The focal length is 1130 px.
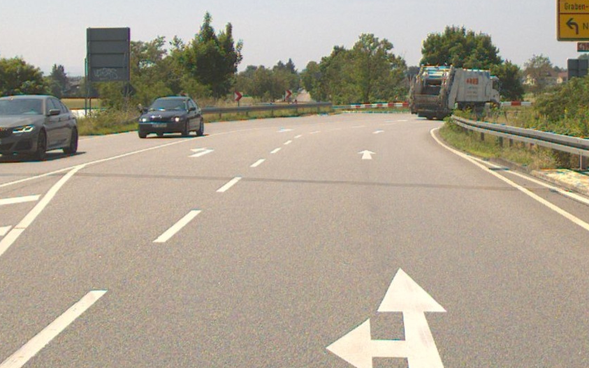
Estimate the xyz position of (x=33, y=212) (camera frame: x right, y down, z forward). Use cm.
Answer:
(-319, 32, 1423)

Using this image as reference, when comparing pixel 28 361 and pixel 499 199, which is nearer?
pixel 28 361

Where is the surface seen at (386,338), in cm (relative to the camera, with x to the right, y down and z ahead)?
(57, 91, 704)

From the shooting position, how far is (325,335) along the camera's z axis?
23.5ft

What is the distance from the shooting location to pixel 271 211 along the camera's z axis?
14.5m

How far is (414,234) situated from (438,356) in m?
5.53

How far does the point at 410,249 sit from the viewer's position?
35.8 feet

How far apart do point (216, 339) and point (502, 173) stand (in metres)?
15.7

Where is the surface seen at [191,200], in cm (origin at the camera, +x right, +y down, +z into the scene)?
(-143, 21, 1587)

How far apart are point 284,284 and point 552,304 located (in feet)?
6.92

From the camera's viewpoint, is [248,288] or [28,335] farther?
[248,288]

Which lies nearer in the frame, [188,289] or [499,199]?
[188,289]

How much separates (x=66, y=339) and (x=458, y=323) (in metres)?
2.50

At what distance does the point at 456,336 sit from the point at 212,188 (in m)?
10.9

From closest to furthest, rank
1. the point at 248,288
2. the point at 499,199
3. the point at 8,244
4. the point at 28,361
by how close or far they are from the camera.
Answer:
the point at 28,361 → the point at 248,288 → the point at 8,244 → the point at 499,199

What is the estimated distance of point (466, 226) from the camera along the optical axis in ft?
42.3

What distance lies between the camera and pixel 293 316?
7.76 metres

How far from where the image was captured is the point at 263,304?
8.21m

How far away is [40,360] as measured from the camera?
6.67 m

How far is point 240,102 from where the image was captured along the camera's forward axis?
6853 cm

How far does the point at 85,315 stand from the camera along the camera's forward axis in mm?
7831

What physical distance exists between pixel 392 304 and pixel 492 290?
1.08m

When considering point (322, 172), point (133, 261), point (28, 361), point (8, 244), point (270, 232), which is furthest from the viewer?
point (322, 172)
